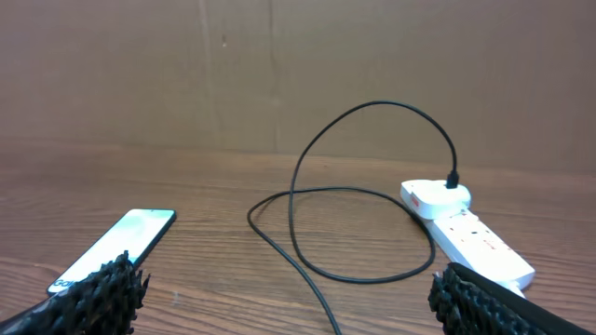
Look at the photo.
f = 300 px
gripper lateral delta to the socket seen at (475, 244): Right 0.200 m.
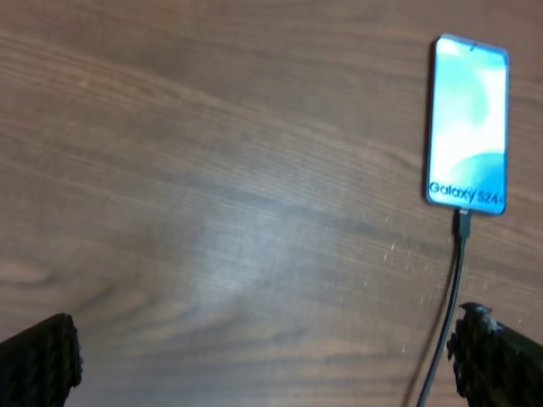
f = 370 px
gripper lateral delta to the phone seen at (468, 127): Right 0.188 m.
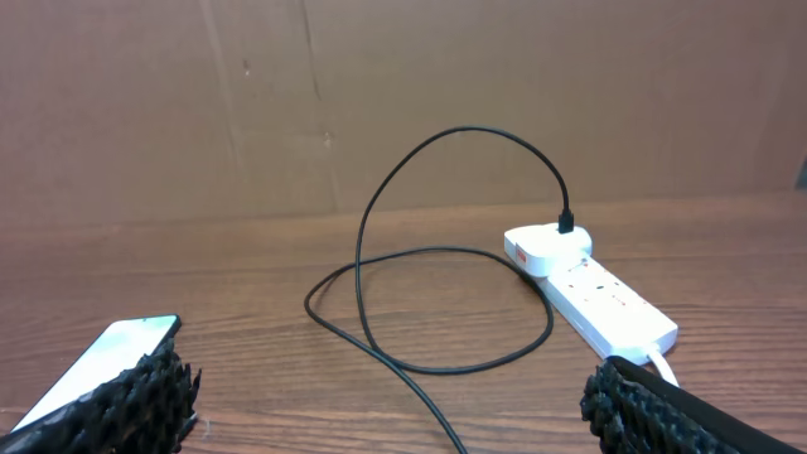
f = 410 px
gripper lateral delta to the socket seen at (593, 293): Right 0.169 m.
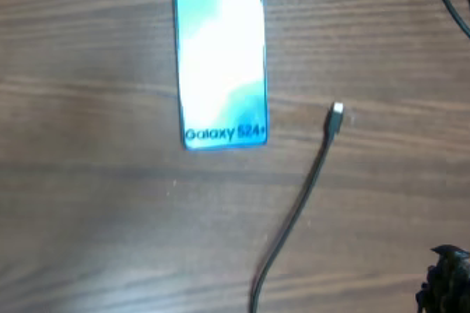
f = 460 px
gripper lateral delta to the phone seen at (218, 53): Right 0.034 m.
